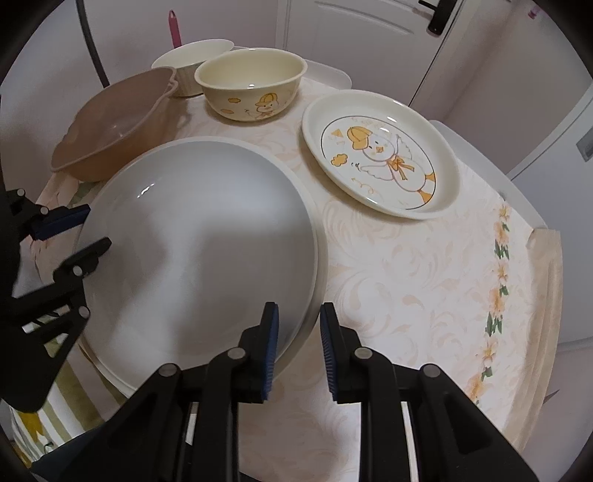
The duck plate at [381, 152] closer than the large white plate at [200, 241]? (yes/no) No
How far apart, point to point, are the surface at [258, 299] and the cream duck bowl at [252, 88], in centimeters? 16.0 centimeters
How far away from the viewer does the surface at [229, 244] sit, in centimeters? 15.4 centimeters
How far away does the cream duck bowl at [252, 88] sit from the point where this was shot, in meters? 0.145 meters
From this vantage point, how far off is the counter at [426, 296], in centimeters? 15.7 centimeters
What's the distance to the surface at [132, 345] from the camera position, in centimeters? 11.8 centimeters
